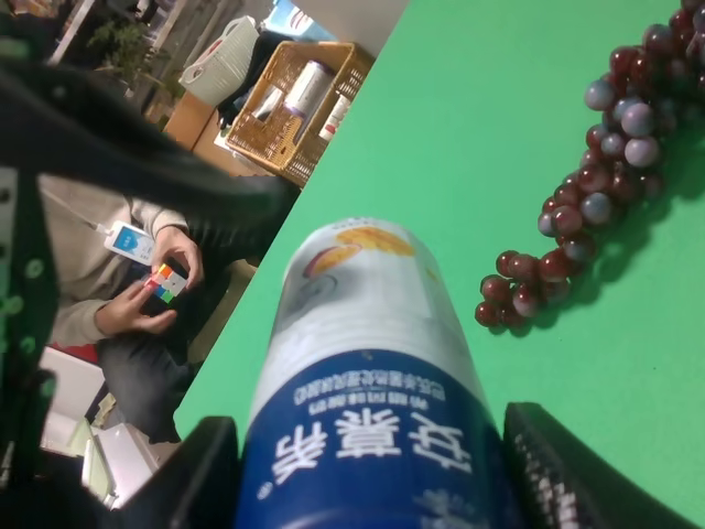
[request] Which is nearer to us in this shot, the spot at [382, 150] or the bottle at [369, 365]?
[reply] the bottle at [369, 365]
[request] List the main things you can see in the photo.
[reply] grapes, blue and white container, wicker basket, puzzle cube, person's hands, green surface
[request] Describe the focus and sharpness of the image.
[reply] slightly soft, with blurry dark areas near the camera
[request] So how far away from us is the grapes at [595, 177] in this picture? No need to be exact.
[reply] 39 centimetres
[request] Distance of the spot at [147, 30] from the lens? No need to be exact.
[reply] 334 centimetres
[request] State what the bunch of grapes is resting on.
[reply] The grapes are resting on a green surface.
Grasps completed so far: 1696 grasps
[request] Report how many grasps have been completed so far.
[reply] 1696 grasps have been completed so far.
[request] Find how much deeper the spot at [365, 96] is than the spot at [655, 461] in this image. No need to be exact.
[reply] 40 centimetres
